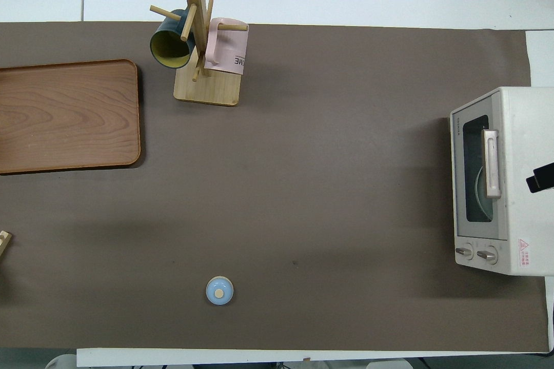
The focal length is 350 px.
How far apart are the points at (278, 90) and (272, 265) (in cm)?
43.0
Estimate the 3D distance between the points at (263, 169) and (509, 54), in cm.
68.3
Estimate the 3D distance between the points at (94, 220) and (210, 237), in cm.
27.9
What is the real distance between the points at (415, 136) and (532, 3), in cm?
46.2
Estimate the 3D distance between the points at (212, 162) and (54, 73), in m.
0.45
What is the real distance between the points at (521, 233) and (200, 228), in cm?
64.3
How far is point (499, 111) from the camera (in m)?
0.68
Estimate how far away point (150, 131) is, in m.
0.86
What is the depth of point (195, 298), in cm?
83.1
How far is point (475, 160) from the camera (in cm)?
83.3
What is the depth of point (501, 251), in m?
0.67
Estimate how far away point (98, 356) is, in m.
0.82
